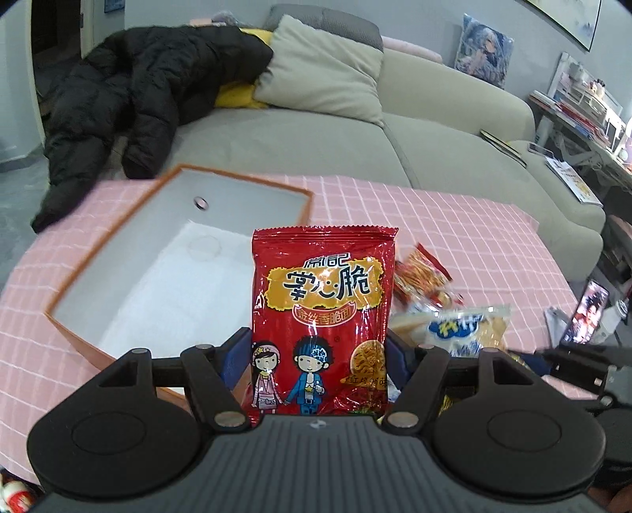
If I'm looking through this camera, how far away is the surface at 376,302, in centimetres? Roughly 14.4 cm
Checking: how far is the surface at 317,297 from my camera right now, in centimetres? Roughly 14.7 cm
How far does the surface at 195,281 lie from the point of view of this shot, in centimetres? Roughly 37.7 cm
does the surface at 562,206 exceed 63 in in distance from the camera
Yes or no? No
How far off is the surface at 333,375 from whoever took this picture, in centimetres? Roughly 13.3 cm
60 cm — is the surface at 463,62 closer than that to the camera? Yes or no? No
